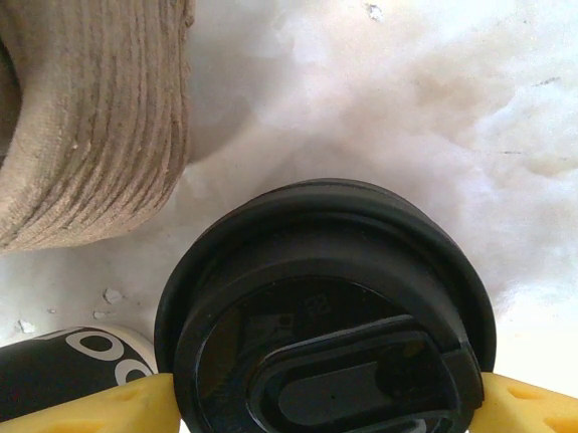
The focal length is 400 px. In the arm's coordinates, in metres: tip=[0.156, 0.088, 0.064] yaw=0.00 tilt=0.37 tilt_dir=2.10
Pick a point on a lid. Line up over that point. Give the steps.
Lid: pixel (325, 337)
Spot straight below the gripper: (324, 394)
Offset right in the picture ≈ 0.001 m
Offset up in the picture ≈ 0.015 m
Picture right, in the arm's axes = (cos(yaw), sin(yaw)) = (cos(0.00), sin(0.00)) = (1.000, 0.000)
Picture up, in the arm's axes = (-sin(yaw), cos(yaw)) = (0.000, 1.000)
Move = offset right × picture right + offset up × picture up = 0.001 × (1.000, 0.000) + 0.015 × (0.000, 1.000) = (0.001, 0.015) m
Goal = tip + move = (0.156, 0.088) + (0.001, 0.015) = (0.157, 0.103) m
Distance to move = √(0.001² + 0.015²) = 0.015 m
Lined up already (within 0.02 m)? 0.015 < 0.02, so yes
